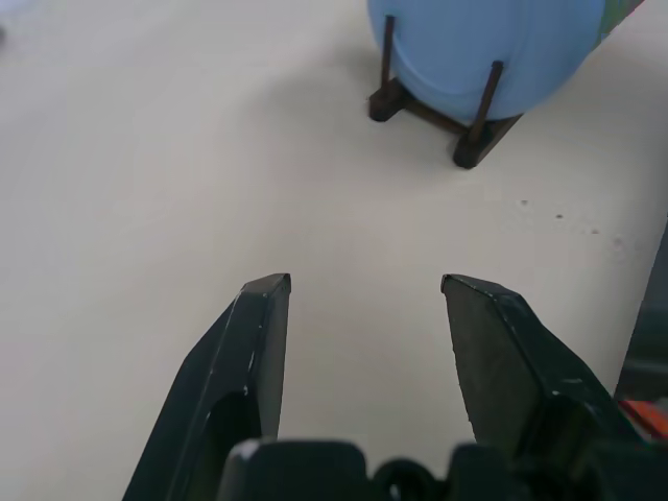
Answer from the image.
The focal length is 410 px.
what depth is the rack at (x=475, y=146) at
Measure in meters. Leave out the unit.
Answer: 0.325
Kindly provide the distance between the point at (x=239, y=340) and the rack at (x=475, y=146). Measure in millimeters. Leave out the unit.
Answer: 303
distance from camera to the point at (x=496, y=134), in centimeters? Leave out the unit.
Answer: 32.7
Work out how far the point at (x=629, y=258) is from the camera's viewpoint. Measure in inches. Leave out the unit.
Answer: 11.4
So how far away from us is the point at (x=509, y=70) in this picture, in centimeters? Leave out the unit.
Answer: 27.4
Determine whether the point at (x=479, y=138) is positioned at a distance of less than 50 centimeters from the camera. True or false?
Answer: True.
